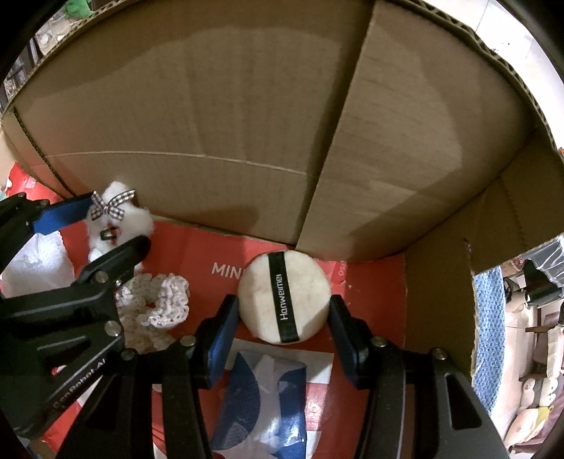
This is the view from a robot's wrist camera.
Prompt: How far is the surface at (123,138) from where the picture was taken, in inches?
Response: Approximately 2.8 in

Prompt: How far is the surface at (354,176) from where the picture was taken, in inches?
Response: Approximately 2.9 in

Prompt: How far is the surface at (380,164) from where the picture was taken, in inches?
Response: Approximately 2.6 in

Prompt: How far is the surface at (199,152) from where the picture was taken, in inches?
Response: Approximately 3.0 in

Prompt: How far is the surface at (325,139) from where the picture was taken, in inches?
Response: Approximately 2.5 in

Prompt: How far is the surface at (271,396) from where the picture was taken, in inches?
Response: Approximately 3.6 in

